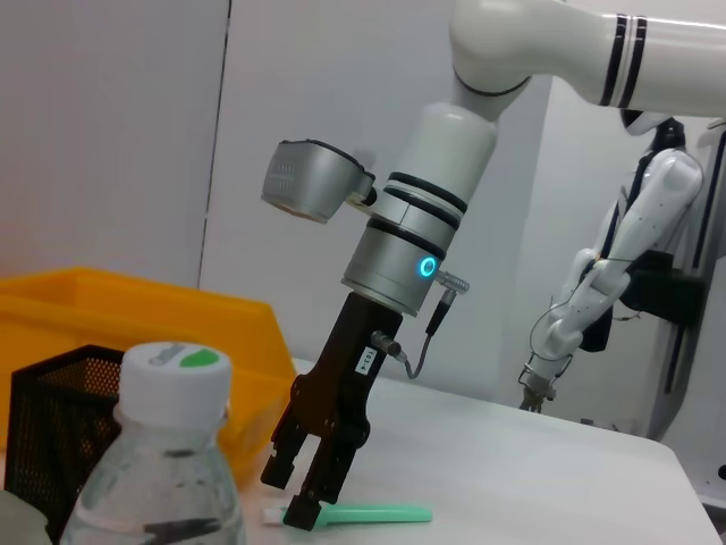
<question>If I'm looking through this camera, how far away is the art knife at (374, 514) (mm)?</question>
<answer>~476 millimetres</answer>
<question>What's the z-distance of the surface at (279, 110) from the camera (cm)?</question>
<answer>~82.8 centimetres</answer>
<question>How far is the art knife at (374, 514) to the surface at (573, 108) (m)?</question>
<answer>~2.007 metres</answer>
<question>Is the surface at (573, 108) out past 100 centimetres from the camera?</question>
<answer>Yes</answer>
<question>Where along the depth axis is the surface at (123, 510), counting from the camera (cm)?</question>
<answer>~19.4 centimetres</answer>
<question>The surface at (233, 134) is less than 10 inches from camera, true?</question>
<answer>No</answer>
